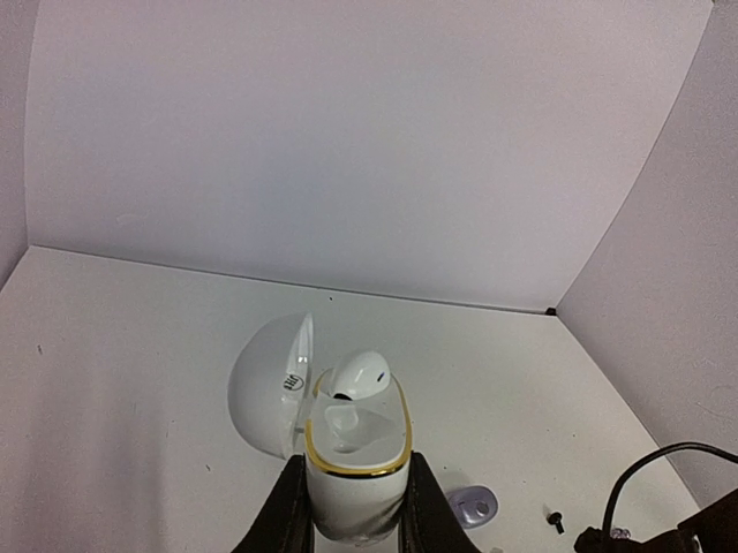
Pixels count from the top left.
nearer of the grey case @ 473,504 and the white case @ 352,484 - The white case
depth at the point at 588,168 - 69.0 cm
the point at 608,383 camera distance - 72.4 cm
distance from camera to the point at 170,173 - 48.5 cm
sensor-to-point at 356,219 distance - 61.7 cm
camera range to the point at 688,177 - 62.6 cm
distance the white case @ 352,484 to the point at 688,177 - 94.5 cm
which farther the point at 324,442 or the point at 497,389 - The point at 497,389
